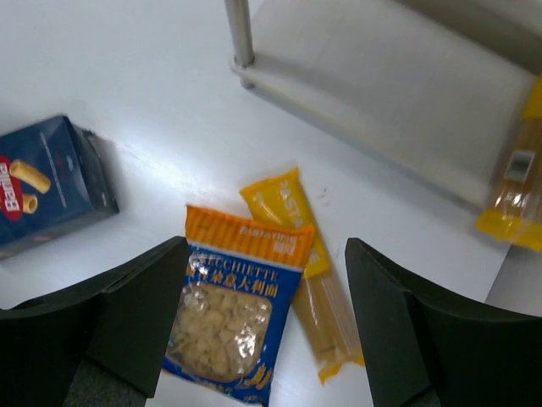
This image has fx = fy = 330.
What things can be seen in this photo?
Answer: There is a blue box, a blue and orange bag with a clear window, two yellow packages with see-through sections, a pale shelf-like panel with a metal post, and two black gripper fingers.
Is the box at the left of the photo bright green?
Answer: No, the box at the left is dark blue.
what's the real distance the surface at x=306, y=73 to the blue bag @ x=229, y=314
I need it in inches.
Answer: 13.3 inches
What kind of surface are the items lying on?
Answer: A smooth white surface
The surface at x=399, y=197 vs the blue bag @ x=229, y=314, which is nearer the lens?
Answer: the blue bag @ x=229, y=314
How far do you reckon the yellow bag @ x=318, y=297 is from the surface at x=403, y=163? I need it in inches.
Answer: 8.5 inches
